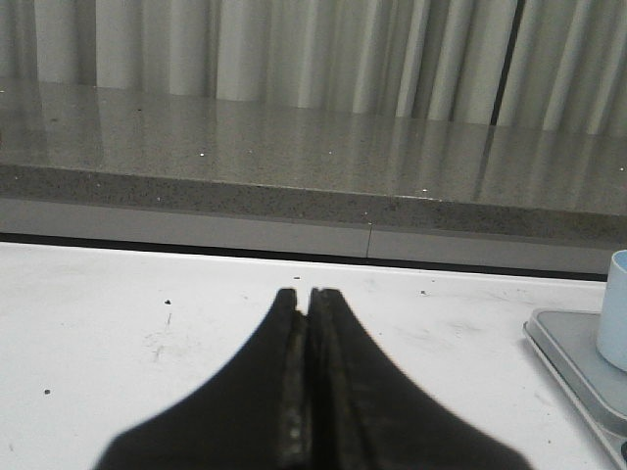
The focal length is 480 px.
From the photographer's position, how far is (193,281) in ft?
1.731

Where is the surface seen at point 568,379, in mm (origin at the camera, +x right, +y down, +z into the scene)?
(206, 134, 392)

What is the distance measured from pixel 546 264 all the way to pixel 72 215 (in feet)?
1.928

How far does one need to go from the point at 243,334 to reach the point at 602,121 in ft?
3.720

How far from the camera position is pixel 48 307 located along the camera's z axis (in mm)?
456

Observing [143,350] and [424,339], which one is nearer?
[143,350]

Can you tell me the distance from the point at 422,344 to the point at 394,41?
2.697 feet

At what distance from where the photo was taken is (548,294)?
58.5cm

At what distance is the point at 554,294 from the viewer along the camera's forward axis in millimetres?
587

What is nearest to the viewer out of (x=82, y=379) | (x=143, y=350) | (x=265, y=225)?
(x=82, y=379)

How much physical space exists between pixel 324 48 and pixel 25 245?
76.7 cm

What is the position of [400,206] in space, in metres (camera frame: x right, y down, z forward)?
(0.103, -0.009, 0.576)

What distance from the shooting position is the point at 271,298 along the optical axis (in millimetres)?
511

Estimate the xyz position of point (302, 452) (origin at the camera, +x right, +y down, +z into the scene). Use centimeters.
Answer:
(-0.2, 3.3, 6.7)

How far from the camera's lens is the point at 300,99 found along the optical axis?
3.684ft

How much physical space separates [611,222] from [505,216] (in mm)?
134

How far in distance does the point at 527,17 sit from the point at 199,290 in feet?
3.318

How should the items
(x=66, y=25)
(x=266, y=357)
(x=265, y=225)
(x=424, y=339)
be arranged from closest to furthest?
(x=266, y=357) → (x=424, y=339) → (x=265, y=225) → (x=66, y=25)

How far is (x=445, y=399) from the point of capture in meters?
0.392

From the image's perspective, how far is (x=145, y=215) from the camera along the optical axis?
574 mm

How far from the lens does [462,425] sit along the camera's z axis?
0.215ft

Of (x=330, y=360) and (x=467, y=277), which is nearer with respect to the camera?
(x=330, y=360)
